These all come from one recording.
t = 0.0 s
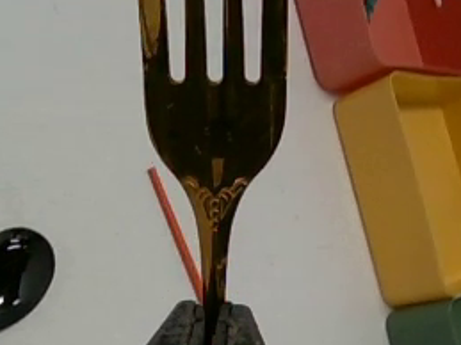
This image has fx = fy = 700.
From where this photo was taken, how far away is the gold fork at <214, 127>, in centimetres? 13.2 centimeters
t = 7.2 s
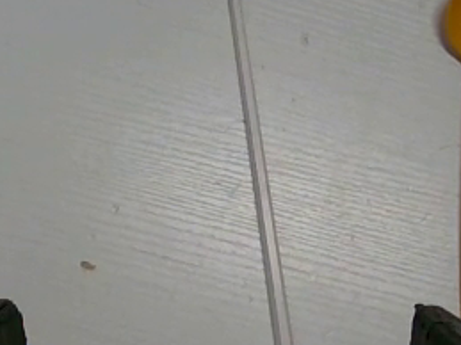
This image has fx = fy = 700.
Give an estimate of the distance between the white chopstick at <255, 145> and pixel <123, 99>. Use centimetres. 6.7 centimeters
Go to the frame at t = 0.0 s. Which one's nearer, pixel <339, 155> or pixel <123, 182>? pixel <123, 182>
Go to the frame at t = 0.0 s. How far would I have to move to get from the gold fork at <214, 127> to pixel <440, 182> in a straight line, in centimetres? 58.5 centimeters
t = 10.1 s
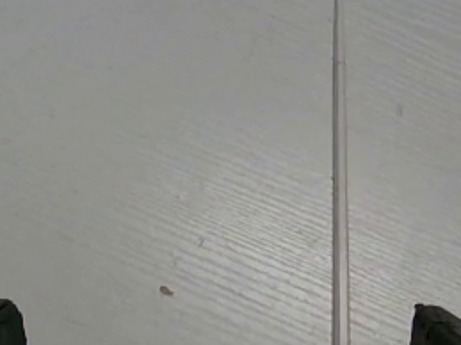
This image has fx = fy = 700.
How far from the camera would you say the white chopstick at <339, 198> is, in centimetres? 35.2 centimeters
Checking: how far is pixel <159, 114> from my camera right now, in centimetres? 36.2 centimeters
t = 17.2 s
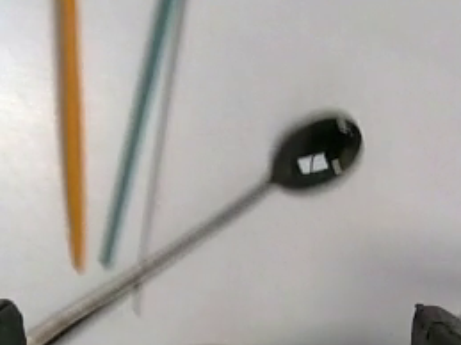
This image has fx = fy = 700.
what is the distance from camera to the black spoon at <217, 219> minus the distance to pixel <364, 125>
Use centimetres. -5.8 centimeters
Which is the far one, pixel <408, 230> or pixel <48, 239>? pixel <408, 230>
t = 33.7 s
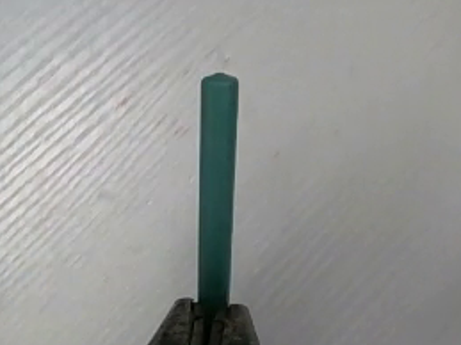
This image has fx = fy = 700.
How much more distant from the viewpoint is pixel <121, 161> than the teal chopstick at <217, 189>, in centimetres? 10.7 centimeters
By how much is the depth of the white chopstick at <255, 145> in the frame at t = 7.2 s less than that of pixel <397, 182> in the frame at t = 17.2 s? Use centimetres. 9.4 centimeters
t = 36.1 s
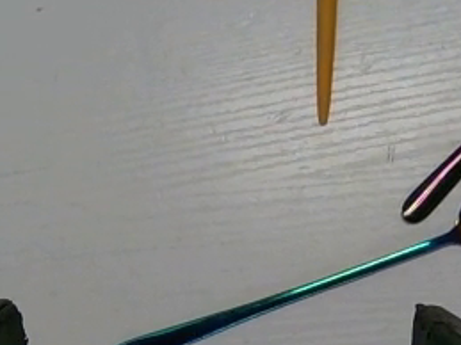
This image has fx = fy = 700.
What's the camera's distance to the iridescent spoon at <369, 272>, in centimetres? 28.9 centimeters
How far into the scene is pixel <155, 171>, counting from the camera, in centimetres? 31.2 centimeters
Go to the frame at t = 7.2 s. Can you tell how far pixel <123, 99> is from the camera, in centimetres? 34.2 centimeters
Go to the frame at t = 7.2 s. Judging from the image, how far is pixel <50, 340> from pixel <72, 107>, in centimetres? 11.0 centimeters
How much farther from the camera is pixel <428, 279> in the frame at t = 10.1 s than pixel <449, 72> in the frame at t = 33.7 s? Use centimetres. 7.5 centimeters
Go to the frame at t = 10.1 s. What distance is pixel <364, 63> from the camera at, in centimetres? 37.5 centimeters
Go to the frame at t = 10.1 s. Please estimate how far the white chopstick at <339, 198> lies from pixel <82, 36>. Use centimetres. 15.7 centimeters
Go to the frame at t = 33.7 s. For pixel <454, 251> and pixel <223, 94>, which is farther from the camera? pixel <454, 251>
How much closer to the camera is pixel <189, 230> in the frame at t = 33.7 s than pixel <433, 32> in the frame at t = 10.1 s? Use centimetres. 13.5 centimeters
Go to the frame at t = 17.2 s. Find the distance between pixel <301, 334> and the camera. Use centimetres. 38.4 centimeters
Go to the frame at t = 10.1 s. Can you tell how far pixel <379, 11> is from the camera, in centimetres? 38.4 centimeters
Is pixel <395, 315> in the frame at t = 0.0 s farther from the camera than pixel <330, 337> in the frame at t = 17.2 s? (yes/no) yes
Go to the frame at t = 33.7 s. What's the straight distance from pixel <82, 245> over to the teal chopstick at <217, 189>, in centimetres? 11.5 centimeters
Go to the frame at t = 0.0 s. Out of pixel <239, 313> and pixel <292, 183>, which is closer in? pixel <239, 313>
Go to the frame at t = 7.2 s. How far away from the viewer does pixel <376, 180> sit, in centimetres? 33.9 centimeters
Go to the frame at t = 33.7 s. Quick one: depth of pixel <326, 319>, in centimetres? 25.2 centimeters
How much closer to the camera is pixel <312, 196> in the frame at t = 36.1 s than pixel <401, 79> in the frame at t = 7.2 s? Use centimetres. 5.4 centimeters
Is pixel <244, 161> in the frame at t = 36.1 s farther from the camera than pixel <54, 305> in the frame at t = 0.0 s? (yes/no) no
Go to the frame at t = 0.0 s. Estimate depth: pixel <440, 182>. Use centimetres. 67.9 centimeters
